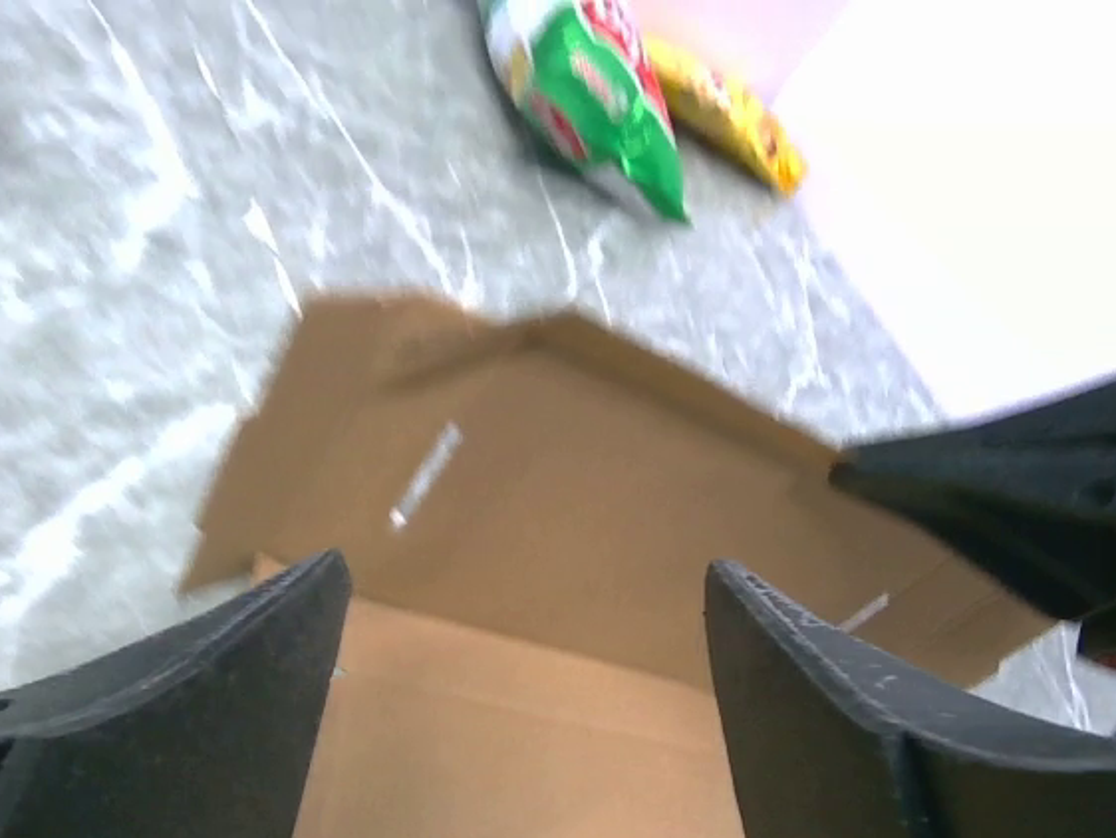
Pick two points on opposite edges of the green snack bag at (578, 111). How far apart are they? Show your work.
True size ≈ 8.8 cm
Edge pixels: (534, 129), (656, 81)
Apparent size = sqrt((656 - 534)^2 + (129 - 81)^2) = 131 px
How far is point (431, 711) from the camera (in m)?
0.28
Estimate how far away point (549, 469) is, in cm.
24.9
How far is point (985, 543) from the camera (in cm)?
22.4
